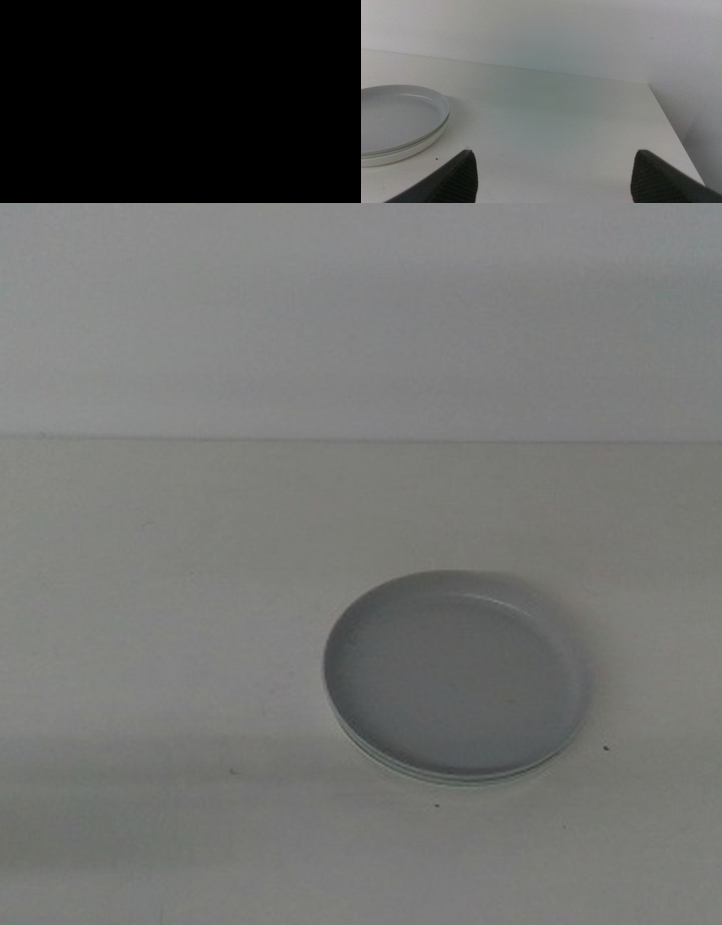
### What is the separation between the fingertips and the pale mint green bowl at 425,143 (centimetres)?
28.9 cm

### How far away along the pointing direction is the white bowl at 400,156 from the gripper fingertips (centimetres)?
18.4 cm

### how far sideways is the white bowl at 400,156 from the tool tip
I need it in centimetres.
Left 18.9 cm

